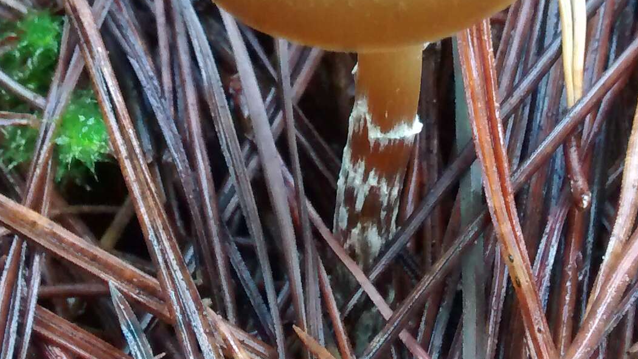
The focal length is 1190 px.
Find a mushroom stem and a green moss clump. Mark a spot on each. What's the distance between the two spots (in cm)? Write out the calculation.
Mushroom stem: at (378, 149), depth ≈ 8.7 cm
Green moss clump: at (67, 143), depth ≈ 9.0 cm
Gap in the image plane ≈ 2.3 cm
Depth gap = 9.0 - 8.7 = 0.3 cm
Total distance = √(gap in the image plane² + depth gap²) = √(2.3² + 0.3²) = 2.3 cm
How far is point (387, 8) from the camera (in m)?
0.07
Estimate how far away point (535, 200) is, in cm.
8.8
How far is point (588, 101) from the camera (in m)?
0.09
